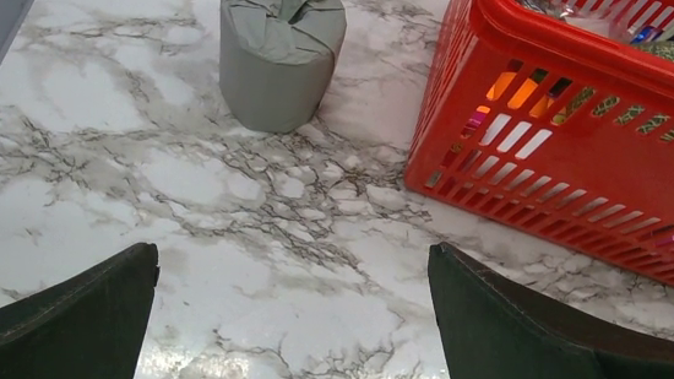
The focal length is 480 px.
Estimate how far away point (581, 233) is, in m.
0.429
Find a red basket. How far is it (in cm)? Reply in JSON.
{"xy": [601, 180], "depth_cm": 35.6}
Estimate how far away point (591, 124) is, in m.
0.309
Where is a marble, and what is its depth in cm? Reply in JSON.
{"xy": [293, 345], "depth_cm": 38.6}
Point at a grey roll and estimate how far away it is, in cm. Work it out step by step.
Location: (282, 15)
Opposite edges: (221, 45), (340, 47)
Size in pixels = √((340 - 221)² + (47 - 45)²) = 119 px
Actual size ≈ 10.0 cm
Distance = focal length · actual size / size in pixels = 480 · 10.0 / 119 = 40.3 cm
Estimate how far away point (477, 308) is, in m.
0.105
